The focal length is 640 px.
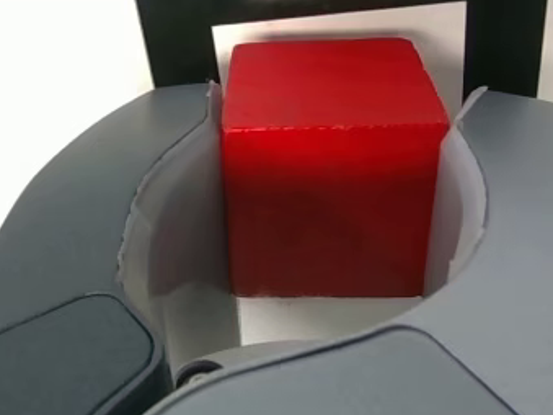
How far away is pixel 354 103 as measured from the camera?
0.119 metres

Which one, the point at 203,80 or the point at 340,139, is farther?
the point at 203,80

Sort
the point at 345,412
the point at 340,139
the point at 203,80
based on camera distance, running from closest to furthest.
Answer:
the point at 345,412
the point at 340,139
the point at 203,80

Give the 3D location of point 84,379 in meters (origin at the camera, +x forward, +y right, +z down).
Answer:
(0.067, -0.020, 0.018)

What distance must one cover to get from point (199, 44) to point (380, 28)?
0.148ft

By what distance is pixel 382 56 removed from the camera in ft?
0.461

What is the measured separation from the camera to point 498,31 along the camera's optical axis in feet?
0.504

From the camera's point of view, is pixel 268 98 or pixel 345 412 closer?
pixel 345 412

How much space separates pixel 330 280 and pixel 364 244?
0.036 feet

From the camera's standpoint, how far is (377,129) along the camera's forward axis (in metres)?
0.112

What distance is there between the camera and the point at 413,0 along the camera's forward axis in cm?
15.0

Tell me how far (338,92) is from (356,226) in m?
0.026

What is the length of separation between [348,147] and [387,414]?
0.202ft

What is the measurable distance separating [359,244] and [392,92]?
30mm

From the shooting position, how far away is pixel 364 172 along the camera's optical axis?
0.116 meters

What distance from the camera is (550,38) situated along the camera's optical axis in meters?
0.154

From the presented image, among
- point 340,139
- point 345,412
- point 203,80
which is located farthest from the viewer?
point 203,80

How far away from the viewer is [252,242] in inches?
4.91

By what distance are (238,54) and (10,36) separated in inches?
2.48

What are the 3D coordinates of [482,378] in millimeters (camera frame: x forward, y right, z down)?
(62, 19, 16)

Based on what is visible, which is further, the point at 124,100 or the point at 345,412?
the point at 124,100

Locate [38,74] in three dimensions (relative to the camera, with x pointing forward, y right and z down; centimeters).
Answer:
(16.5, -6.4, -3.6)

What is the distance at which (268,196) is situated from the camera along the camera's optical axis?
0.119 m
